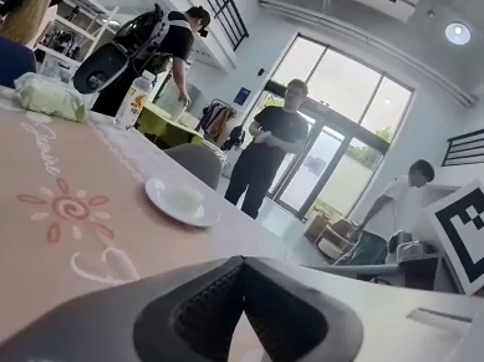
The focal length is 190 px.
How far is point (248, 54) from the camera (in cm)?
451.1
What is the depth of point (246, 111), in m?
4.462
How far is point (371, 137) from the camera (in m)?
3.811
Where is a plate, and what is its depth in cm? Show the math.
Position in the image: (182, 202)
Edge pixels: (145, 184), (218, 220)
Size in pixels = sqrt((218 - 145)^2 + (220 - 184)^2) = 81 px
True size: about 15.0 cm
Depth = focal length * true size / size in pixels = 190 * 15.0 / 81 = 35.2 cm
